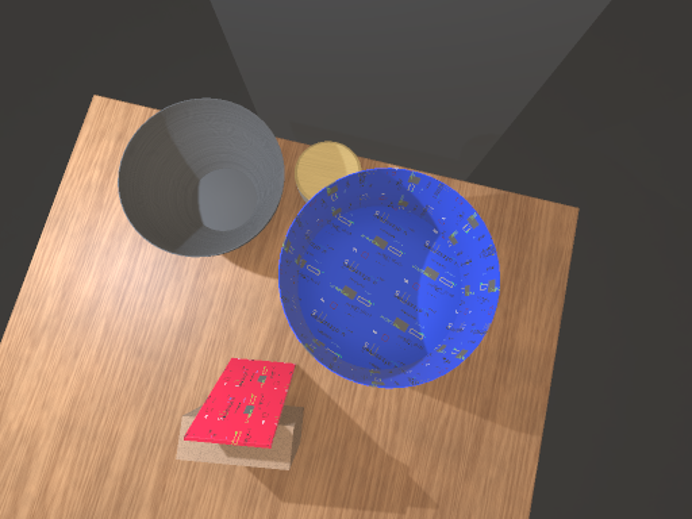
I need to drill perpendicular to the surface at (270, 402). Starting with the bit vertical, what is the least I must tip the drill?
Around 65 deg.
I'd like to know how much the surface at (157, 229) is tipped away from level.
Around 64 deg.
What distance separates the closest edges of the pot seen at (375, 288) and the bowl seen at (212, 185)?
Around 0.031 metres.
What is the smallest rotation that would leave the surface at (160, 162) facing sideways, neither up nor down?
Around 30 deg.
